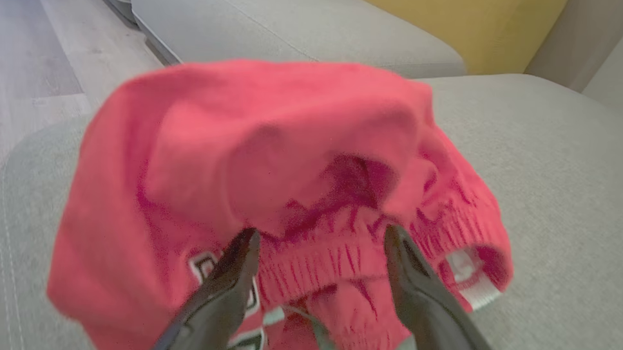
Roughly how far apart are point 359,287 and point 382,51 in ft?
2.061

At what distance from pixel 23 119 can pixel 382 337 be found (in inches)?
42.69

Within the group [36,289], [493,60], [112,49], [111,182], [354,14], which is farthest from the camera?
[112,49]

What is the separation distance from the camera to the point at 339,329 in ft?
0.421

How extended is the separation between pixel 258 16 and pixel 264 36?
0.261 ft

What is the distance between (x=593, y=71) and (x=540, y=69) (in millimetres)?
206

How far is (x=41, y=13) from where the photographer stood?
144.7cm

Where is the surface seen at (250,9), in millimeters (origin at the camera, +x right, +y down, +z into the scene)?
(-139, -379, 746)

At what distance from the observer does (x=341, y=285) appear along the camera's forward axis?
0.128 m

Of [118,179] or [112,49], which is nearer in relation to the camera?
[118,179]

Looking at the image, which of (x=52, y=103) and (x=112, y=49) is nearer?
(x=52, y=103)

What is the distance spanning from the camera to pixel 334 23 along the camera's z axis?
74.1 centimetres

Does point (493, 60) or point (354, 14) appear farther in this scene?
point (493, 60)

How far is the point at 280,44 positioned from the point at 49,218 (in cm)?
52.6

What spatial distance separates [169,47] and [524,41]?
3.754 feet

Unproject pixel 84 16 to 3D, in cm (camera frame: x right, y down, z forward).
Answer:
(-106.1, -74.2, 151.5)

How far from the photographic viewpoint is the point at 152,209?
0.098 m

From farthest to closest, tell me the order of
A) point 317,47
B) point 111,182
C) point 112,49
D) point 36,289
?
point 112,49, point 317,47, point 36,289, point 111,182

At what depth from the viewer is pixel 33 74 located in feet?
3.380

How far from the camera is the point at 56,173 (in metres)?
0.243

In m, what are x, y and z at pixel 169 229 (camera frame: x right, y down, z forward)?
(-0.044, 0.017, 0.100)

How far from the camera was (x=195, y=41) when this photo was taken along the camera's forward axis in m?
0.905

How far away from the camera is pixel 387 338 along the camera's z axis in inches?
5.29
